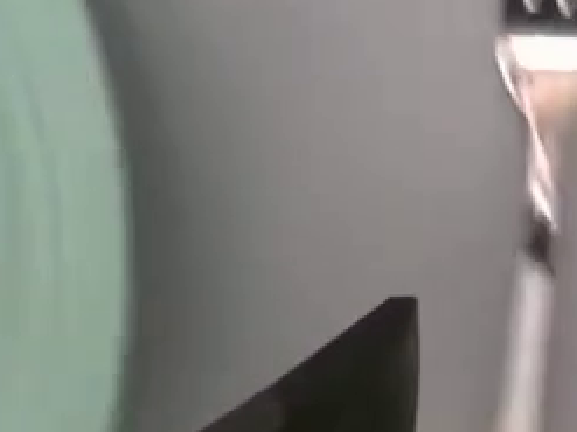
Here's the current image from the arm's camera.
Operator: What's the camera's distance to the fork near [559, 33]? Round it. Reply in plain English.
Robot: Its depth is about 14 cm.
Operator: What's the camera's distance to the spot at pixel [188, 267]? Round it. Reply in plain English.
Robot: Its depth is about 17 cm.
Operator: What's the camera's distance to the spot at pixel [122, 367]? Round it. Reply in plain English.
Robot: Its depth is about 17 cm.
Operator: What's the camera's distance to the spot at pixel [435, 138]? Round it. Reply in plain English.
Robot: Its depth is about 15 cm.
